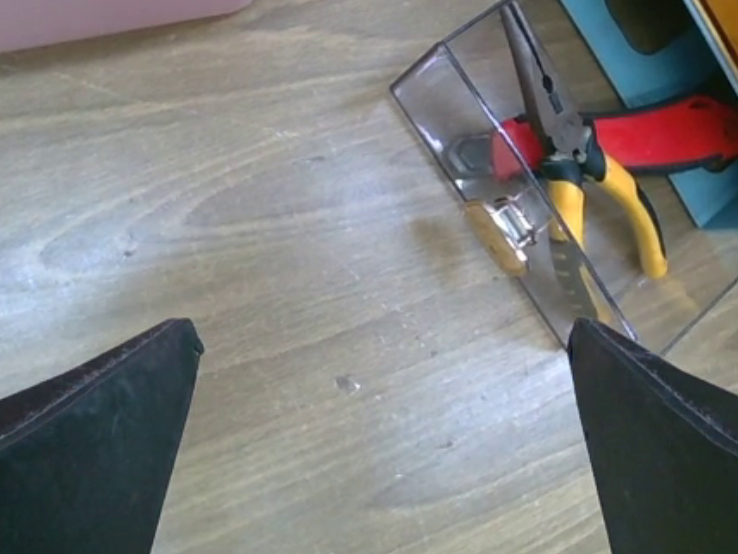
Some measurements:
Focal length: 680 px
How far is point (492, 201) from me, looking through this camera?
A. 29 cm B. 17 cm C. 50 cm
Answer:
A. 29 cm
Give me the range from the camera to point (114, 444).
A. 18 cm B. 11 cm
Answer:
B. 11 cm
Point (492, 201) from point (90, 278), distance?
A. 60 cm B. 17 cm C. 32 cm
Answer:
B. 17 cm
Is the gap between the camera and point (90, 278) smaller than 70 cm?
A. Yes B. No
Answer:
A. Yes
